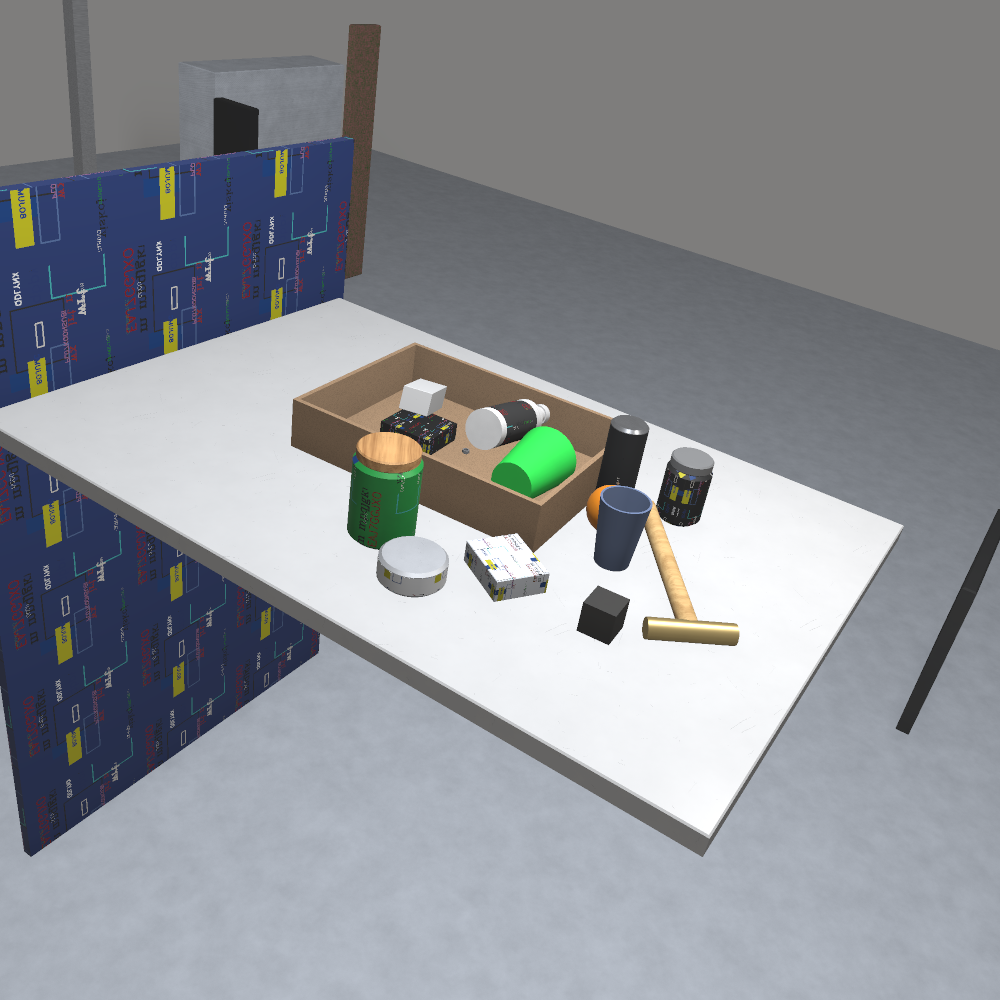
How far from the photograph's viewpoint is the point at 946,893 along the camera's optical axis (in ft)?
6.879

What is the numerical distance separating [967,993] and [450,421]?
4.800 feet

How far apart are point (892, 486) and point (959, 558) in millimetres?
447

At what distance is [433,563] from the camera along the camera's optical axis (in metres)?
1.197

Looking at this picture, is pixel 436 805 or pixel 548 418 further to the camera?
pixel 436 805

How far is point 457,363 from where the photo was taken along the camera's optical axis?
5.286 feet

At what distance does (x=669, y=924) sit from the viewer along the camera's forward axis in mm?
1934

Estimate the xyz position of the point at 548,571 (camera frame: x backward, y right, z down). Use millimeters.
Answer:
(-1279, 61, 90)

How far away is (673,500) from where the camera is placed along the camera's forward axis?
1398mm

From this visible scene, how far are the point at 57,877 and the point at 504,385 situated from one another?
1.204 metres

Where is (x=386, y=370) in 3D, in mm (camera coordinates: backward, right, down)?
(-1589, -178, -203)

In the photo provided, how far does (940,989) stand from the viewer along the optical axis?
1.899m

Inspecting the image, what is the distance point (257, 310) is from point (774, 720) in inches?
45.37

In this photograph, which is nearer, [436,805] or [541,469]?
[541,469]

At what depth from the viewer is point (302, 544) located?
4.104ft

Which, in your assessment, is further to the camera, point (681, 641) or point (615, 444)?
point (615, 444)

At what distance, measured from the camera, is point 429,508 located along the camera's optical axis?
53.71 inches
